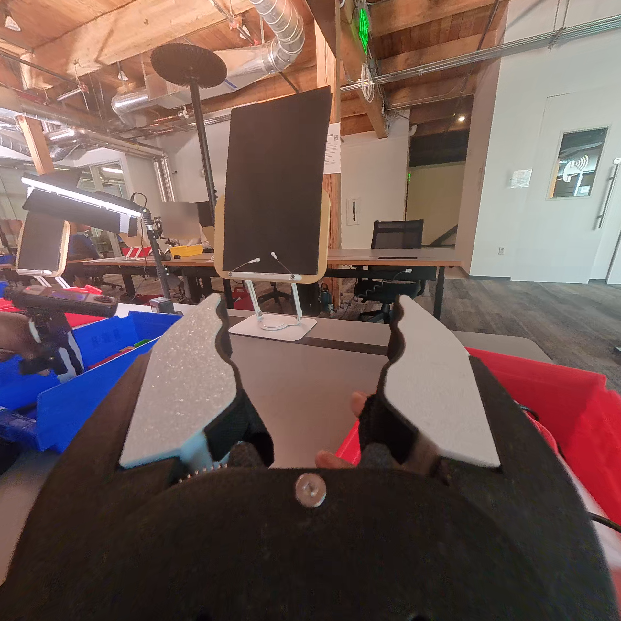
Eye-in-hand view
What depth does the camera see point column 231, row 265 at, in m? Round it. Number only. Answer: 0.73
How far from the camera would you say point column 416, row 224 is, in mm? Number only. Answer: 2346
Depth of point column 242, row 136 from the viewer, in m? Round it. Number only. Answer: 0.70
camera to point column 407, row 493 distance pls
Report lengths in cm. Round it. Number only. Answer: 5
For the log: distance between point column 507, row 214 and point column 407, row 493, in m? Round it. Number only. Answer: 5.00
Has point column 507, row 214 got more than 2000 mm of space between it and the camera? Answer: yes
